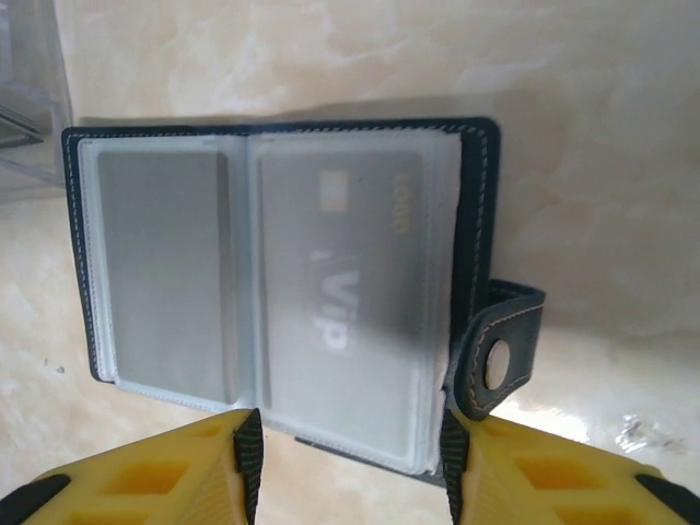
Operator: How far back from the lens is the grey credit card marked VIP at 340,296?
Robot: 0.126 m
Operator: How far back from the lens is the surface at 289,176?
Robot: 0.126 m
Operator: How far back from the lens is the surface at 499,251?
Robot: 0.121 m
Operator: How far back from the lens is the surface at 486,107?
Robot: 0.115 m
